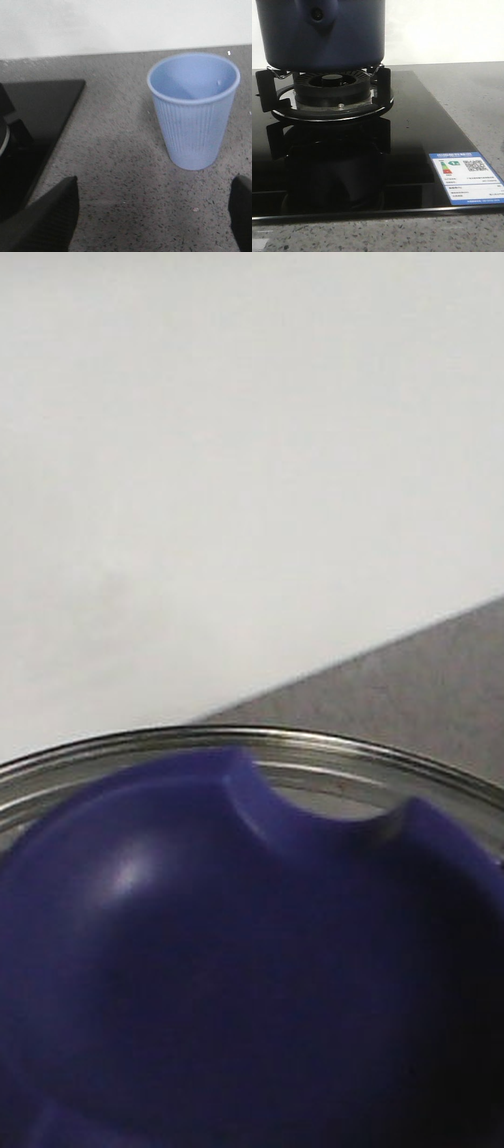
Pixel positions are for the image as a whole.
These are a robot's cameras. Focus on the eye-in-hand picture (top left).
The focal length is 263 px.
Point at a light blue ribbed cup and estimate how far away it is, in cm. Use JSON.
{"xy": [193, 113], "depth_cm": 21.2}
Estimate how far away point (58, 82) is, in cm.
43.6
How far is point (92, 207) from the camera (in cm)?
26.8
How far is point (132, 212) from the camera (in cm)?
26.0
